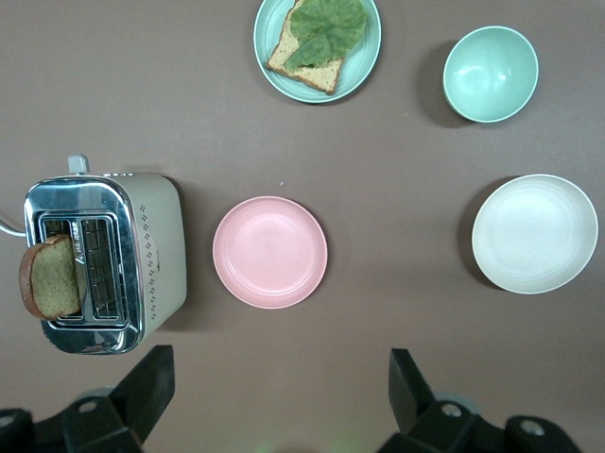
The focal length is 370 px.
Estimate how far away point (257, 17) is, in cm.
56.6
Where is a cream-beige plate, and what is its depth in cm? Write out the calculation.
Pixel: (535, 233)
Opposite edges: (535, 175), (535, 293)
Apparent span = 293 − 175 = 118 px
Actual span ≈ 19.4 cm
Distance from the camera = focal length × actual span ÷ apparent span = 370 × 19.4 ÷ 118 = 60.8 cm
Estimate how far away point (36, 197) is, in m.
0.478
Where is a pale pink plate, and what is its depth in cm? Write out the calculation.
Pixel: (270, 252)
Opposite edges: (213, 252), (327, 252)
Apparent span = 327 − 213 = 114 px
Actual span ≈ 19.9 cm
Distance from the camera = focal length × actual span ÷ apparent span = 370 × 19.9 ÷ 114 = 64.6 cm
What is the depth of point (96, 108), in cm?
63.1
